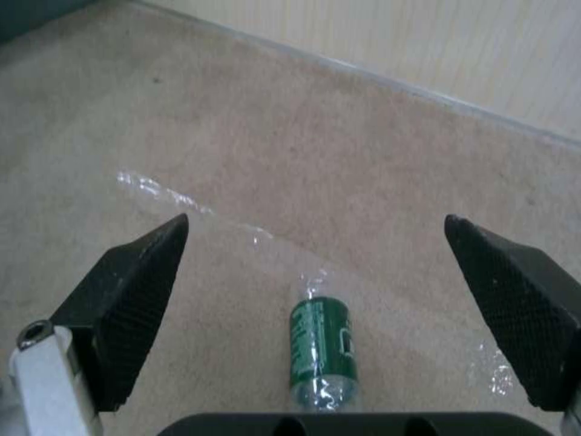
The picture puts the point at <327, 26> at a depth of 56.1cm.
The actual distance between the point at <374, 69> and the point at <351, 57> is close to 4.8cm.
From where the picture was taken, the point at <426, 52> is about 53.8cm away.
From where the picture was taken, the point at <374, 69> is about 57.4cm away.
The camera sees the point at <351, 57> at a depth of 57.5cm.
